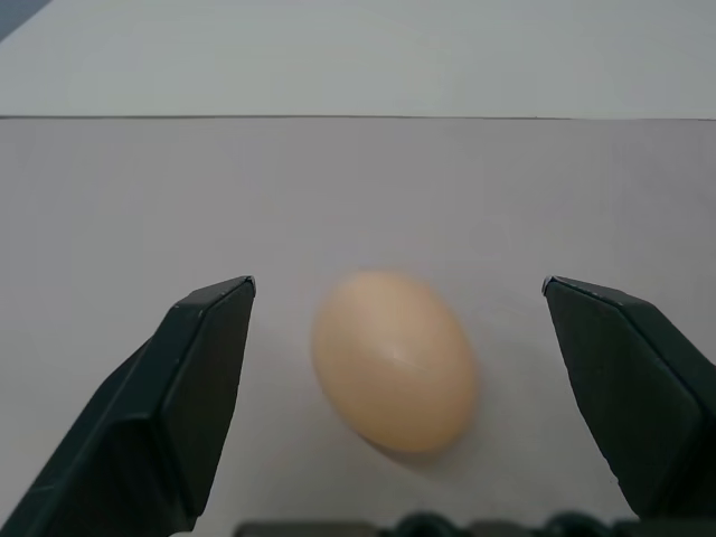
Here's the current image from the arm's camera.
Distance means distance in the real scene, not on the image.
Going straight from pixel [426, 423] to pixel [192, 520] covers 6.1 cm.
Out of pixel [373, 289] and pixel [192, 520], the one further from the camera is pixel [373, 289].
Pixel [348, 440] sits 12.3 cm from the camera.
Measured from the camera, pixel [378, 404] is 11.5 cm away.
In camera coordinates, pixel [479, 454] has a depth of 11.5 cm.
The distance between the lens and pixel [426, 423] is 11.1 cm.
